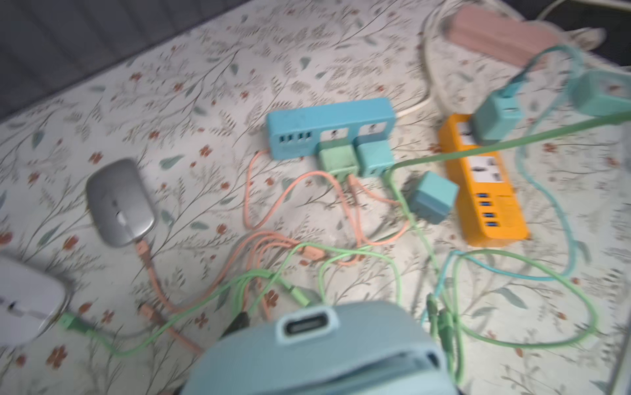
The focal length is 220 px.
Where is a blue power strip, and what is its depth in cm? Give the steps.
Pixel: (360, 121)
Edges: (269, 136), (395, 120)
Apparent size = sqrt((395 - 269)**2 + (136 - 120)**2) = 127 px
Physical size ~ 15.3 cm
Depth = focal length * physical size / apparent size = 220 * 15.3 / 127 = 26.5 cm
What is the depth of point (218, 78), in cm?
35.7
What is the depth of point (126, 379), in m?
0.197
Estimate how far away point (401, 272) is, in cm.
23.8
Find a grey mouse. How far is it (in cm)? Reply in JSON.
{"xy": [119, 200], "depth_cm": 24.1}
